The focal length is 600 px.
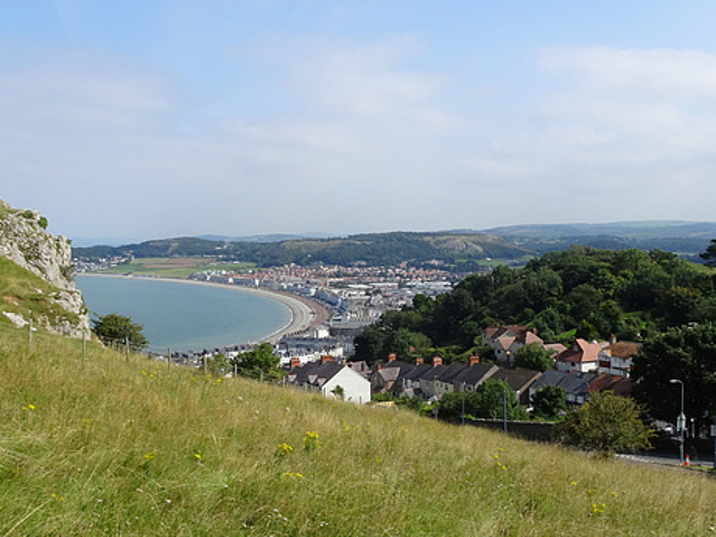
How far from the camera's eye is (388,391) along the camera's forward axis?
6274cm

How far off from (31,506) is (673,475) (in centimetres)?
905

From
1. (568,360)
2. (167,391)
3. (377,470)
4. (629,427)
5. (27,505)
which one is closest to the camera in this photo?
(27,505)

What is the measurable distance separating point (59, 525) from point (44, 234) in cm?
3313

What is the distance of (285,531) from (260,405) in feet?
17.0

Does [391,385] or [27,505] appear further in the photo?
[391,385]

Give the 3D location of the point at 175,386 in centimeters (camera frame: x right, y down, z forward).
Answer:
(-263, 171, 870)

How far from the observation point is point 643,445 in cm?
2342

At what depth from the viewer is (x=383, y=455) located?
641cm

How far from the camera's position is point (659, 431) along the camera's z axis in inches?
1178

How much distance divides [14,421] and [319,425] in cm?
355

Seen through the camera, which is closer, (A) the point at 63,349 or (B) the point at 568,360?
(A) the point at 63,349

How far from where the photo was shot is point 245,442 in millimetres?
5687

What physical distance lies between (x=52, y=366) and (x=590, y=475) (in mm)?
6934

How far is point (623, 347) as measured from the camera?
63689 mm

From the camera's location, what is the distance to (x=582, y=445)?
22.2 metres

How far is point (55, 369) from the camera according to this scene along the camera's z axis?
719cm

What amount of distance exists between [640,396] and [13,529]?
33450 millimetres

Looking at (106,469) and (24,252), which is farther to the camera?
(24,252)

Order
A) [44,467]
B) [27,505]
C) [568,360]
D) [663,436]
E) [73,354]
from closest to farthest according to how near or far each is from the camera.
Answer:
[27,505], [44,467], [73,354], [663,436], [568,360]

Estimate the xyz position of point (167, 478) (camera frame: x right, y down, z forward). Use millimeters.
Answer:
(-1333, 1475, 4211)

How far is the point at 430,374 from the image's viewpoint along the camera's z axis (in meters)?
63.7

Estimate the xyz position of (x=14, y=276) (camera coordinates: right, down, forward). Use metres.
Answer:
(-14.90, 0.37, 26.64)
